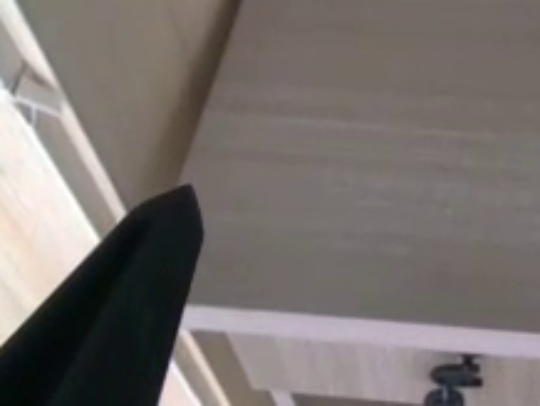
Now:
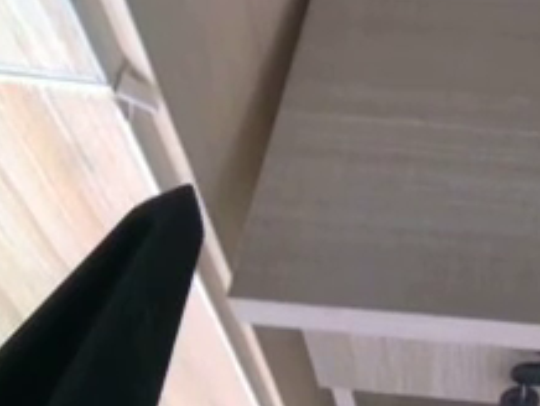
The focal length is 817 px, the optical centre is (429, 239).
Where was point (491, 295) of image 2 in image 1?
[405, 296]
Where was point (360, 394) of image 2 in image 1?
[299, 397]
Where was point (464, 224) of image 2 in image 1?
[382, 224]
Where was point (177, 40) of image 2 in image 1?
[82, 43]
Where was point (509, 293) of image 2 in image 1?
[423, 293]
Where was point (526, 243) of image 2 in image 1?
[443, 244]
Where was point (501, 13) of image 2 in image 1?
[431, 14]
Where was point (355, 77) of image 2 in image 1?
[281, 79]
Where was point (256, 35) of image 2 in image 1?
[180, 38]
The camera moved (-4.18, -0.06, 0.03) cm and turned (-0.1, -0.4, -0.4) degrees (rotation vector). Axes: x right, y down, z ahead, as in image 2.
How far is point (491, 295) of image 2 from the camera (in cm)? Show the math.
Same point in image 1: (405, 296)
Lens distortion: small
Without the rotation = (405, 296) rotated by (0.1, 0.4, 0.4) degrees = (410, 294)
Parallax in x = 410 - 491 = -81 px
Pixels from centre = 410 - 429 = -19 px
Depth = (focal length * move right - pixels from centre * move ahead) / parallax = (817 * (-4.18) - (-19) * 0.03) / (-81) = (-3415.06 - (-0.57)) / (-81) = -3414.49 / (-81) = 42.2 cm
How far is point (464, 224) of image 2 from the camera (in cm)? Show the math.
Same point in image 1: (382, 224)
Lens distortion: small
Without the rotation = (382, 224) rotated by (0.1, 0.4, 0.4) degrees = (388, 222)
Parallax in x = 388 - 464 = -76 px
Pixels from centre = 388 - 429 = -41 px
Depth = (focal length * move right - pixels from centre * move ahead) / parallax = (817 * (-4.18) - (-41) * 0.03) / (-76) = (-3415.06 - (-1.23)) / (-76) = -3413.83 / (-76) = 44.9 cm
